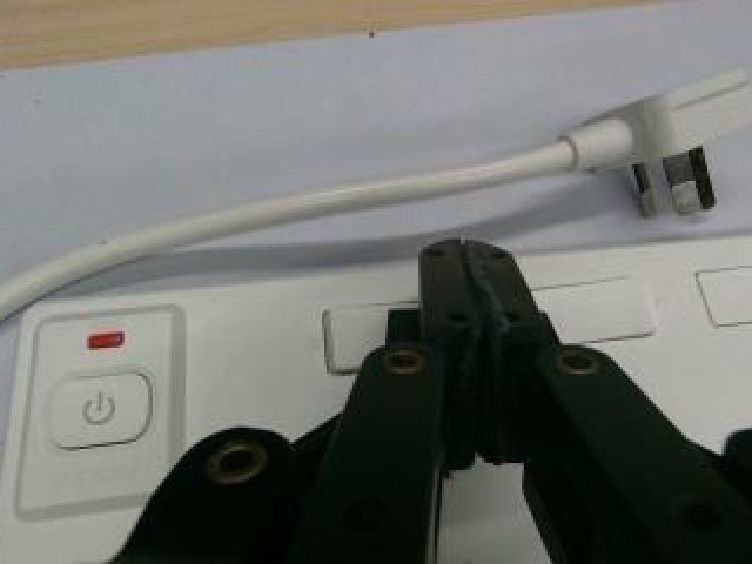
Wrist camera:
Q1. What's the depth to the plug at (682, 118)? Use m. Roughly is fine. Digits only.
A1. 0.13

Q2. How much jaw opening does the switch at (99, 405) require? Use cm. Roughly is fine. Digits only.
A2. 2

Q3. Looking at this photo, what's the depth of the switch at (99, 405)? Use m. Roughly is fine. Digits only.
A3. 0.10

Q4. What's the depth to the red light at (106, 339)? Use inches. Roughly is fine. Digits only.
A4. 4

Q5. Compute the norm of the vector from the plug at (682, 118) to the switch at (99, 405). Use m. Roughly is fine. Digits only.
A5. 0.15

